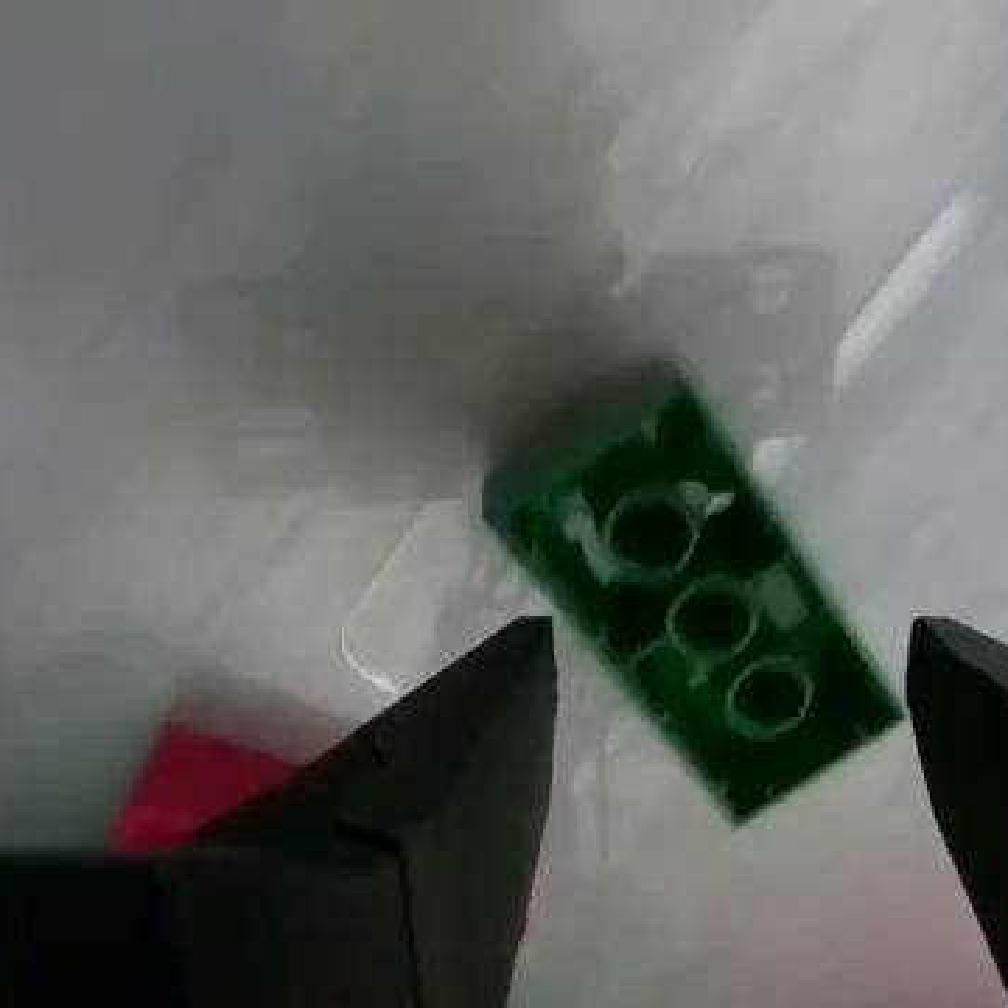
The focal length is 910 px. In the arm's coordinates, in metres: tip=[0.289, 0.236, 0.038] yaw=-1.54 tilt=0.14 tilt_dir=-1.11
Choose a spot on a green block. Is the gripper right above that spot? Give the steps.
Green block: pixel (631, 516)
Where the gripper would land: (709, 612)
Error right in the image ≈ -0.011 m
Error up in the image ≈ 0.014 m
Image right, in the arm's axes = (cos(yaw), sin(yaw)) = (cos(-1.54), sin(-1.54)) = (0.031, -1.000)
Image up, in the arm's axes = (-sin(yaw), cos(yaw)) = (1.000, 0.031)
Move = error right * image right + error up * image up = -0.011 * (0.031, -1.000) + 0.014 * (1.000, 0.031) = (0.014, 0.011) m
New position = tip + move = (0.289, 0.236) + (0.014, 0.011) = (0.303, 0.247) m
Length of the move = sqrt(0.014^2 + 0.011^2) = 0.018 m
Lined up (within 0.02 m)? 0.018 < 0.02, so yes
